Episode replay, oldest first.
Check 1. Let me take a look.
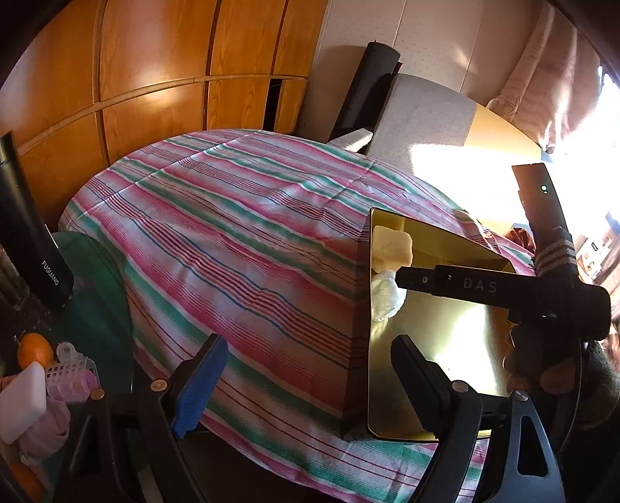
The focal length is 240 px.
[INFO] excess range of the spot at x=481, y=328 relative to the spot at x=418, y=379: 7.1 inches
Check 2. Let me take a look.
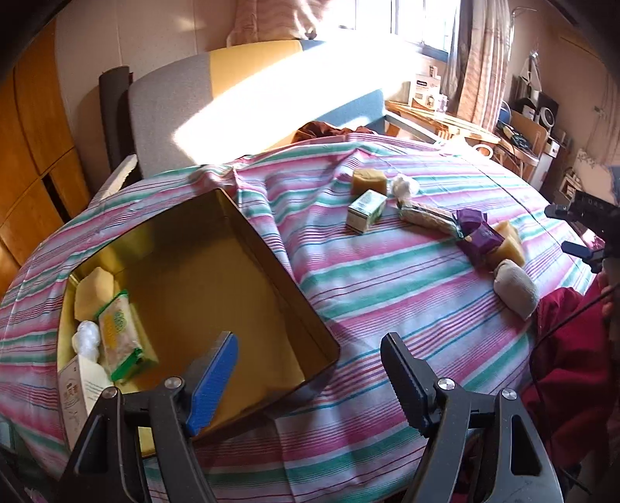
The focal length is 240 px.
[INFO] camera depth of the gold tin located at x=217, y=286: 10.2 inches
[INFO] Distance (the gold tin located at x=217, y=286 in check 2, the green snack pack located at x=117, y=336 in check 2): 5.2 inches
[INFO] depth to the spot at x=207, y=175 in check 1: 15.3 inches
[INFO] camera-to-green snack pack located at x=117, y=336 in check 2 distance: 7.4 inches
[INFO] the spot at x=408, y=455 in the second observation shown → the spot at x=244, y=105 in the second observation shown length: 42.3 inches
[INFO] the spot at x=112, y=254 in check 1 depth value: 9.1 inches
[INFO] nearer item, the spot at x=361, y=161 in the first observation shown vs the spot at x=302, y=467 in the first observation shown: the spot at x=302, y=467 in the first observation shown
